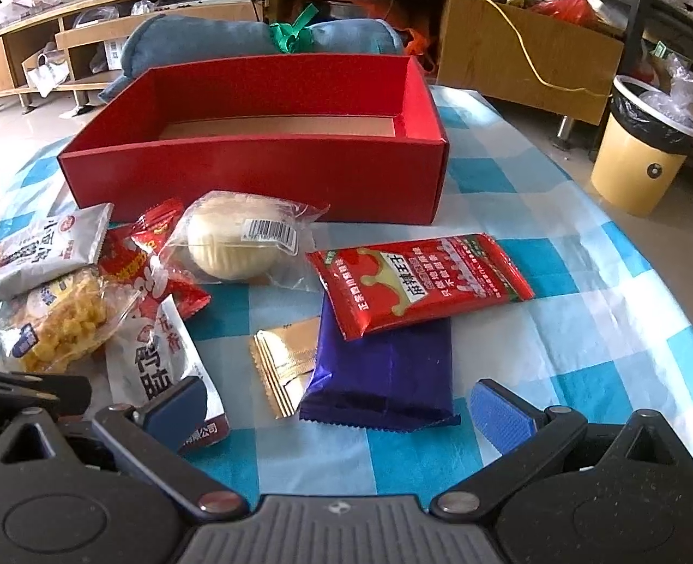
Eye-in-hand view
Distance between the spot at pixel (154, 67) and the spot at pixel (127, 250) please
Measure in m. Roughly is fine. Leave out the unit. 0.25
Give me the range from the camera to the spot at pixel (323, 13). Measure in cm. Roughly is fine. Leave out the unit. 87
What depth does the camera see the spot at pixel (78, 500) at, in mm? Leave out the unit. 46
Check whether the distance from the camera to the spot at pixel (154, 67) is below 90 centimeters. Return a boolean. True
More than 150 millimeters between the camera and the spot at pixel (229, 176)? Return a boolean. True
